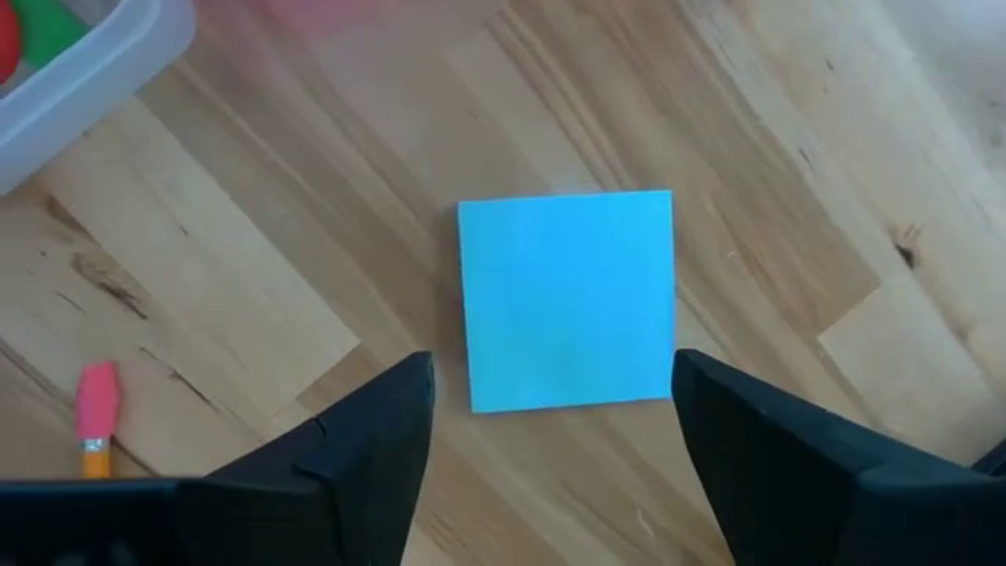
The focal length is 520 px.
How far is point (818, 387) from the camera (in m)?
0.208
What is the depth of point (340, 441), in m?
0.067
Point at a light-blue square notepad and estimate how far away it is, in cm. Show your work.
Location: (568, 299)
Edge pixels: (564, 195), (577, 406)
Size in pixels = √((577 − 564)² + (406 − 195)²) = 211 px
Actual size ≈ 7.7 cm
Distance from the camera = focal length × actual size / size in pixels = 520 × 7.7 / 211 = 19.0 cm
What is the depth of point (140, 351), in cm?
18.2
